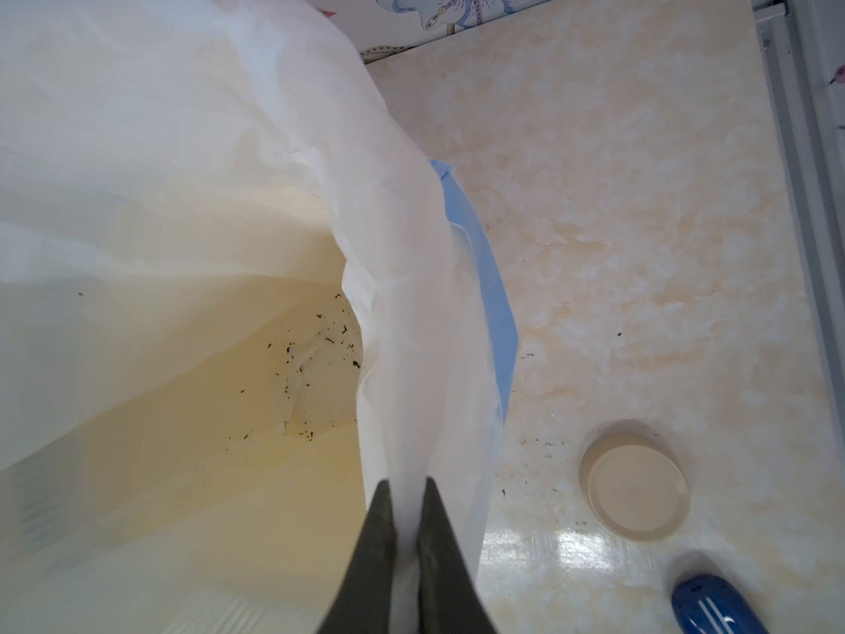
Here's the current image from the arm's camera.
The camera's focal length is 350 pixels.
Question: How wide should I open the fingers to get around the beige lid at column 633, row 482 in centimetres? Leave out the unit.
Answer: 8.0

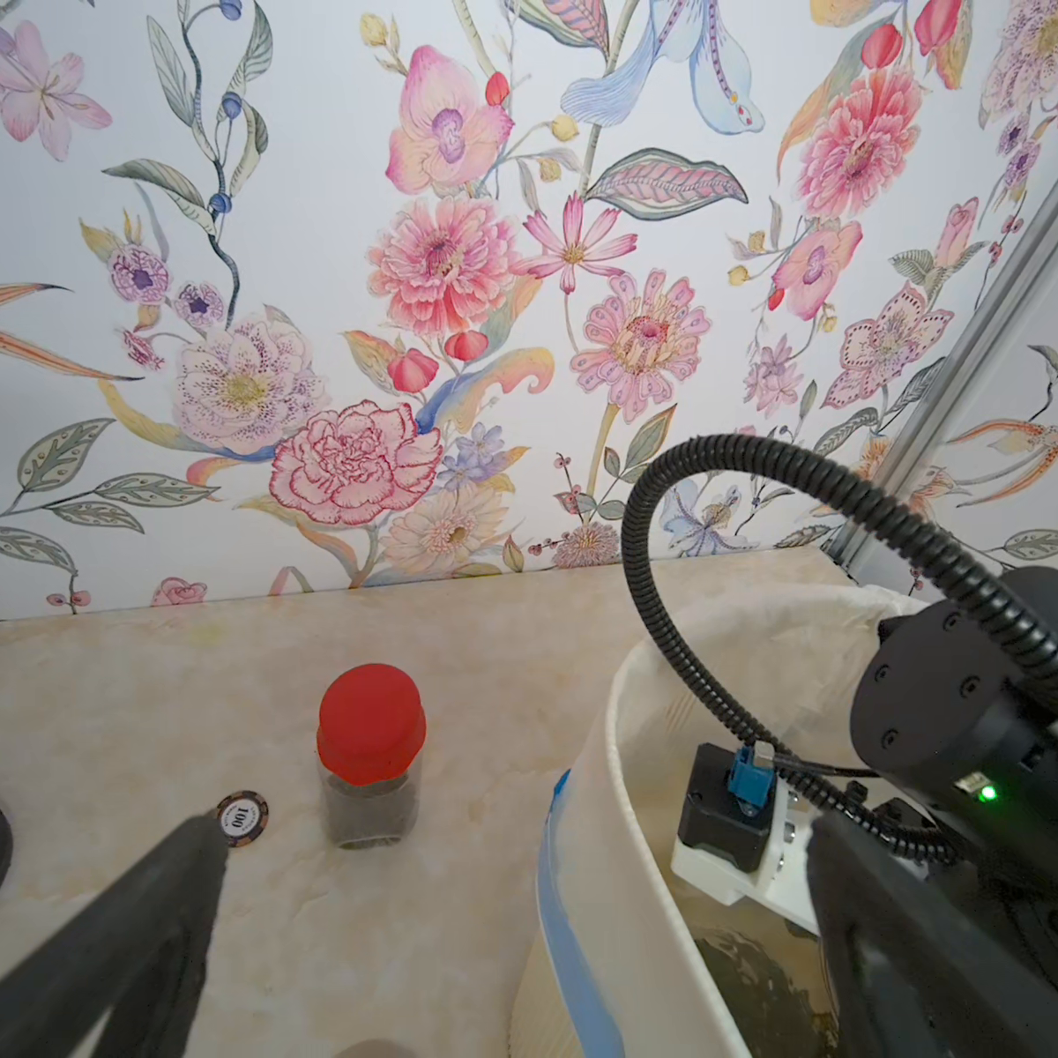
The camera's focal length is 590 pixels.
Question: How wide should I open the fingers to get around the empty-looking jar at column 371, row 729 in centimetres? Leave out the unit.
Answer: 6.2

